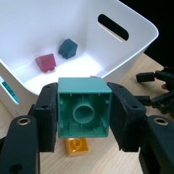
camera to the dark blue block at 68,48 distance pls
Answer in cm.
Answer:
36.7 centimetres.
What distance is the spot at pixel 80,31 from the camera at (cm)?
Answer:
Looks like 37.8 centimetres.
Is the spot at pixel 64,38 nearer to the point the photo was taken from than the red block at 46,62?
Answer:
no
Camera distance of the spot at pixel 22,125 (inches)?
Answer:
About 2.5 inches from the camera.
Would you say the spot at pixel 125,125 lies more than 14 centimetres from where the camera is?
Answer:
no
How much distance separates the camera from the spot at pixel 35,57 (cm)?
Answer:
That's 34.0 centimetres.
